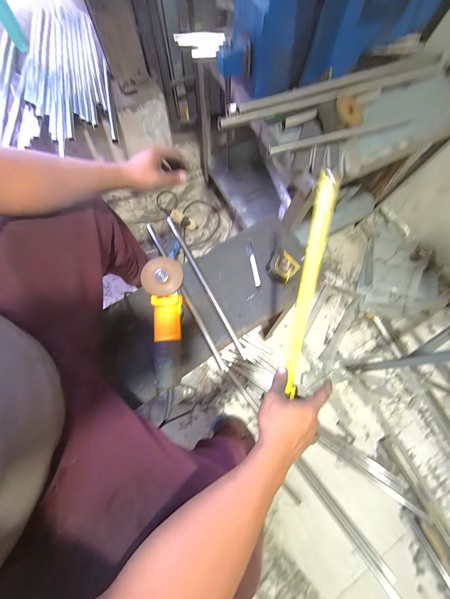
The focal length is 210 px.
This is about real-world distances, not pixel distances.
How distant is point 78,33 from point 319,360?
193.6cm

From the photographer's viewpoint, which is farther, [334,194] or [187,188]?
[187,188]

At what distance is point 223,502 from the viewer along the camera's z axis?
27.2cm

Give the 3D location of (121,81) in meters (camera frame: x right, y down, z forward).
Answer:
(-0.364, -0.772, 0.746)

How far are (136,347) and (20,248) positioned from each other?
299 mm

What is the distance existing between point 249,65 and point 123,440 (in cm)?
80.0

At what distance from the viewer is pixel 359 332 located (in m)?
0.943

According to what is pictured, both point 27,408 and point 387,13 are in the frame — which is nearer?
point 27,408

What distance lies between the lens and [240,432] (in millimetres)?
691

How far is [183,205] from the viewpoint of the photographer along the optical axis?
3.589 feet

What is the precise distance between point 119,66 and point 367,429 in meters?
1.591

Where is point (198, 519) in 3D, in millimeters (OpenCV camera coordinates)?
(-33, 273, 261)

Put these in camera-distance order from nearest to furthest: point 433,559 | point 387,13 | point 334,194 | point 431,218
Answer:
1. point 334,194
2. point 387,13
3. point 433,559
4. point 431,218

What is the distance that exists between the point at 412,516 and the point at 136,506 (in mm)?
1055

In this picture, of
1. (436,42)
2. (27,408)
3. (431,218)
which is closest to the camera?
(27,408)

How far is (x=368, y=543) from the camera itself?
73.8 centimetres

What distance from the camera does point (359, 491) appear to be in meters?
0.776

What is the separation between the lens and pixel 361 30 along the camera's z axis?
0.445 metres

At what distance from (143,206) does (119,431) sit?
1013 mm

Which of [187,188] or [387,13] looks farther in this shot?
[187,188]

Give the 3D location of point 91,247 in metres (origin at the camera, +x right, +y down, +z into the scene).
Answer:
(-0.306, -0.120, 0.485)

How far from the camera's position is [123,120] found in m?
0.796

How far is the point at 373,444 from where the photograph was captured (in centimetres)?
81.8
